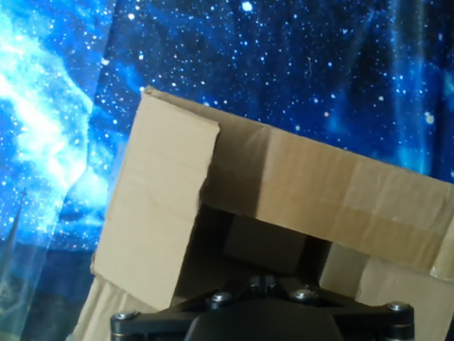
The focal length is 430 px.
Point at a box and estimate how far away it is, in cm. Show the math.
Pixel: (377, 225)
Endpoints: (108, 212), (450, 319)
Size in the image = sqrt((450 - 108)^2 + (319 - 212)^2) = 358 px
Actual size ≈ 21.0 cm
Depth = focal length * actual size / size in the image = 430 * 21.0 / 358 = 25.2 cm
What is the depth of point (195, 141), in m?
0.216
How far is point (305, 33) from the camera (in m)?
0.372
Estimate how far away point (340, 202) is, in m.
0.250
